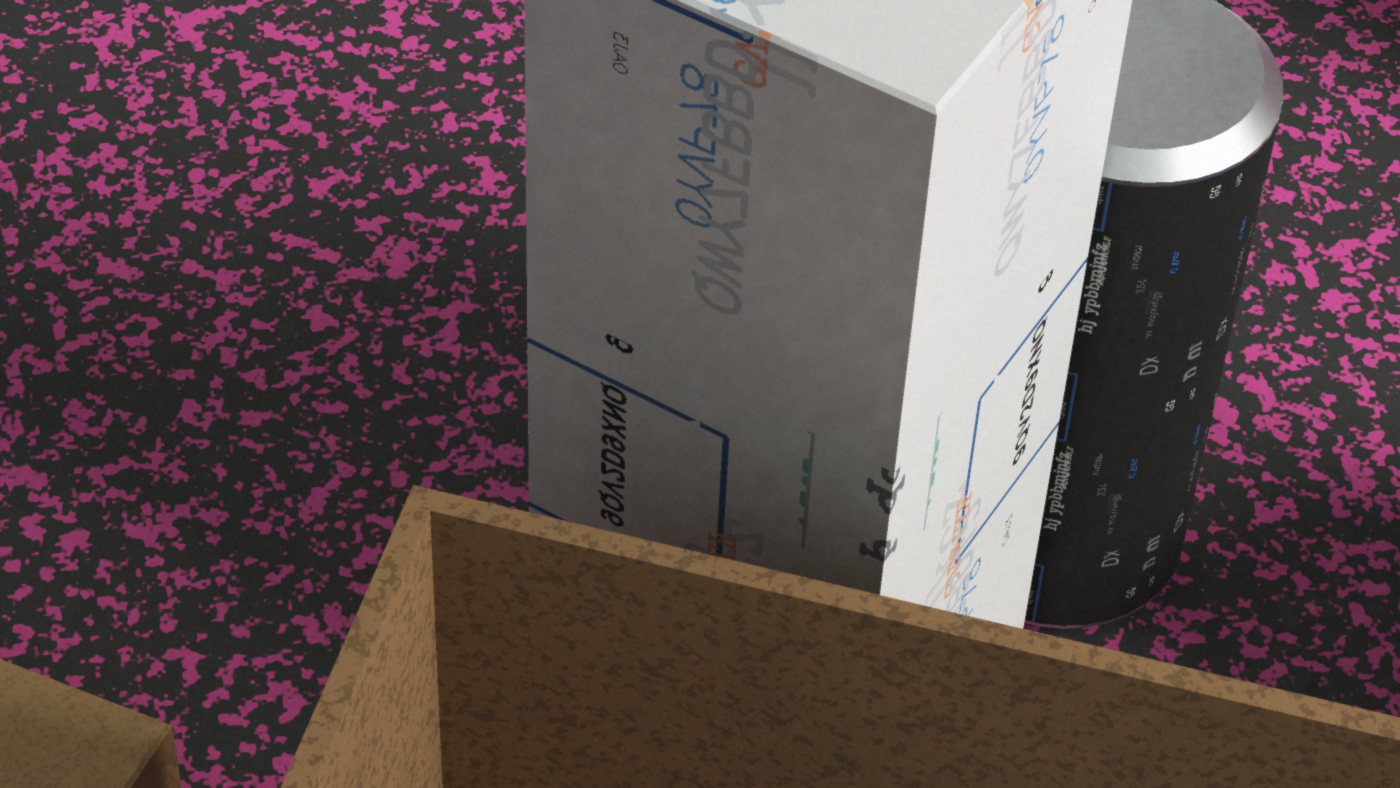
The spot at pixel (1293, 524) and the spot at pixel (961, 500): which is further from the camera? Answer in a sentence. Answer: When the spot at pixel (1293, 524) and the spot at pixel (961, 500) are compared by camera distance, the farther is the spot at pixel (1293, 524).
What distance is the spot at pixel (896, 3) from the camera at? Answer in a sentence. Answer: By my estimate, the spot at pixel (896, 3) is 486 mm from the camera.
Figure out whether the spot at pixel (229, 576) or the spot at pixel (636, 267) is nearer the camera. Answer in a sentence. Answer: Between the spot at pixel (636, 267) and the spot at pixel (229, 576), the lens is nearest to the spot at pixel (636, 267).
Work out how far the spot at pixel (648, 514) is from the camera's viewpoint. Answer in a sentence. Answer: By my estimate, the spot at pixel (648, 514) is 577 mm from the camera.
